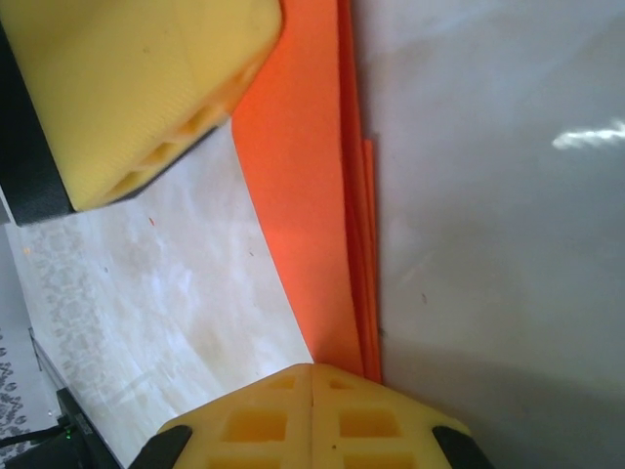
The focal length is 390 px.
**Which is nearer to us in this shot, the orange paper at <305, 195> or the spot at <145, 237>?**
That would be the orange paper at <305, 195>.

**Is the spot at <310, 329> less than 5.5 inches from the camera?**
yes

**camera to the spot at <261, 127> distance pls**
The depth is 3.1 inches.

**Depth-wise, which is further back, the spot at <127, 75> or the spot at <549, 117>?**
It's the spot at <127, 75>.

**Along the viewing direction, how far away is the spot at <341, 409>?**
Looks like 2.7 inches.

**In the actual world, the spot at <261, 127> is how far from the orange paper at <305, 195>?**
Approximately 0.7 inches.

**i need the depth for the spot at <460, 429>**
2.4 inches from the camera.

